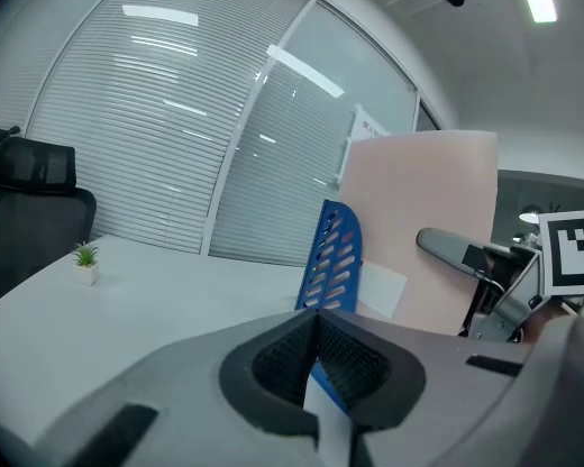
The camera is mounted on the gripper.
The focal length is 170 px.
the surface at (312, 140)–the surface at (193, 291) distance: 78 cm
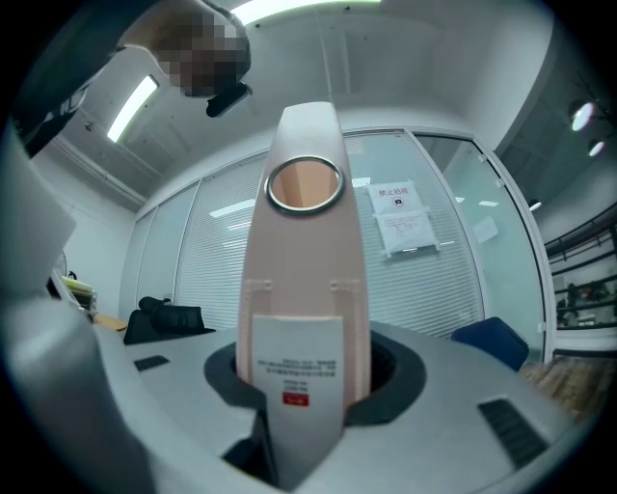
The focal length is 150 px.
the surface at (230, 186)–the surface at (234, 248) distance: 64 cm
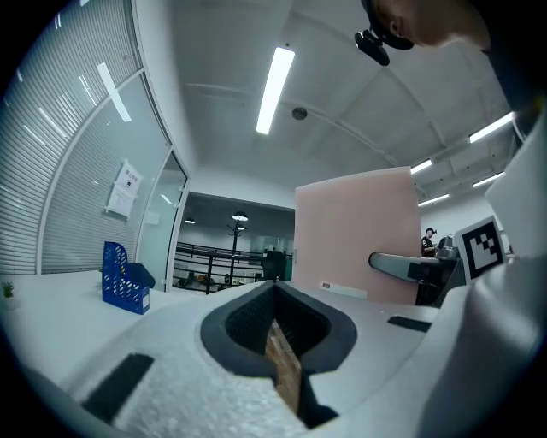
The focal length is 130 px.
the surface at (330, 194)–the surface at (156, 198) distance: 213 cm
